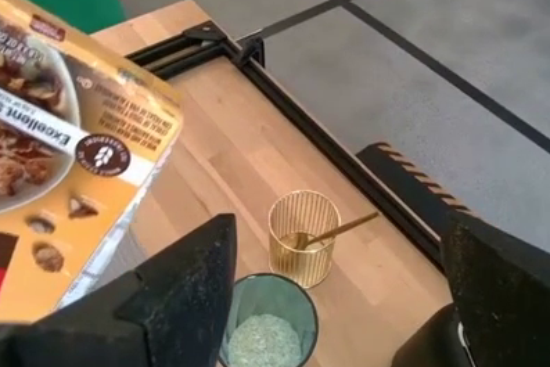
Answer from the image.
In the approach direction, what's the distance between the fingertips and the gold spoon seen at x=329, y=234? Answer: 13.4 in
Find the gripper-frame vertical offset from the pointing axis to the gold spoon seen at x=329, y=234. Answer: down 7.7 in
